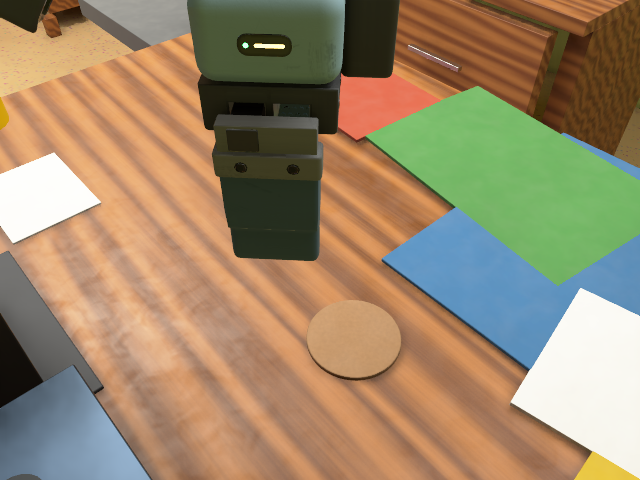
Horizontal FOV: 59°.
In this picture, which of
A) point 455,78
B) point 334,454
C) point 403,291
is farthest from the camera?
point 455,78

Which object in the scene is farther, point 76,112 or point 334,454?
point 76,112

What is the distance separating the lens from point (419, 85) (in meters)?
1.172

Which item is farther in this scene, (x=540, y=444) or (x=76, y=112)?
(x=76, y=112)

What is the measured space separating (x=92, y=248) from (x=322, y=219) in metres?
0.344

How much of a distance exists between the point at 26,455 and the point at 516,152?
851mm

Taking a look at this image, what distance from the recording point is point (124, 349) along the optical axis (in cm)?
70.6

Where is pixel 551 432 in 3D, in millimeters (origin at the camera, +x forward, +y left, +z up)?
(628, -257, -214)

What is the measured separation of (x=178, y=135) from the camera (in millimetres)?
1041

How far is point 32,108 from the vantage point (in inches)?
43.57

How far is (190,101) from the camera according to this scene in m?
1.126

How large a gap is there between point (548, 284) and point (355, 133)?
439mm

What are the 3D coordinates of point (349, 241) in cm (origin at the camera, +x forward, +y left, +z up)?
(84.4, -4.4, -0.2)

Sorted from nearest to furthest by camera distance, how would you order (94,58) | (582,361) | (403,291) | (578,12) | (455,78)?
1. (582,361)
2. (403,291)
3. (578,12)
4. (455,78)
5. (94,58)

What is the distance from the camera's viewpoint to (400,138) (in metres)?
1.020

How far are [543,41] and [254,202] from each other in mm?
1486

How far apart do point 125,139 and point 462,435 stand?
766 millimetres

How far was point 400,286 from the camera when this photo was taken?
30.73 inches

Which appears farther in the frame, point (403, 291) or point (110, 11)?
point (110, 11)

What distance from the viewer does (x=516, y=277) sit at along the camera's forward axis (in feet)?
2.561

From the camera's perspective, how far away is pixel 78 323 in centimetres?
73.5

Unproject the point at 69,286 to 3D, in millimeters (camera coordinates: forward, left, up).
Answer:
(780, 345, -64)

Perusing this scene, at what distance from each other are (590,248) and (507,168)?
0.671ft
